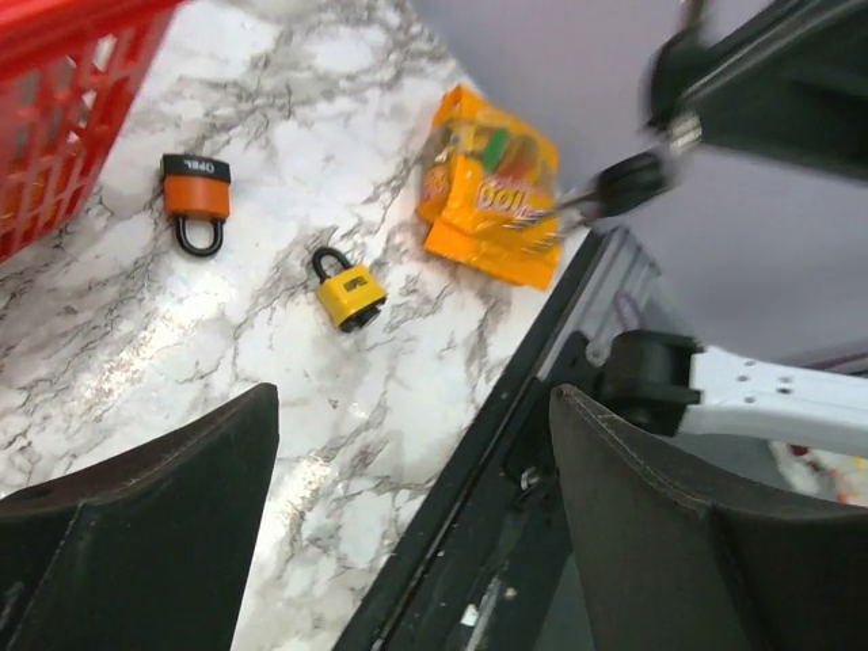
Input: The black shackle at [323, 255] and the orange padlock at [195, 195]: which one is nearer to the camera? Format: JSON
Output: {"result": "orange padlock"}
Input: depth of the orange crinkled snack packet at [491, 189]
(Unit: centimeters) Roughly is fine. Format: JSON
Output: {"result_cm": 50}
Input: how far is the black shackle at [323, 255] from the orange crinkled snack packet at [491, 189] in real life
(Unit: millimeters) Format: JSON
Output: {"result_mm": 175}
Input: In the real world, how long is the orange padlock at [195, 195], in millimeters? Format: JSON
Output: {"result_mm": 72}
